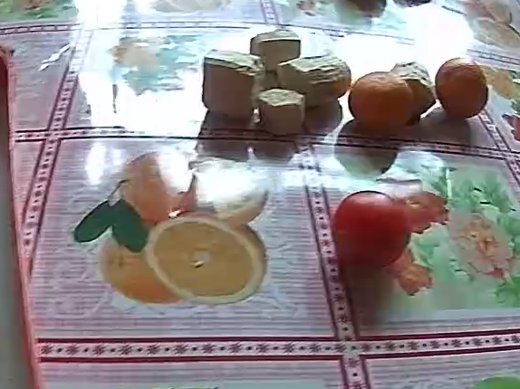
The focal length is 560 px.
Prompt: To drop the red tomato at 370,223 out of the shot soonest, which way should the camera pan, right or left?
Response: Left

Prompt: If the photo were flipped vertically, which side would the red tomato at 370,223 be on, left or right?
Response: Right

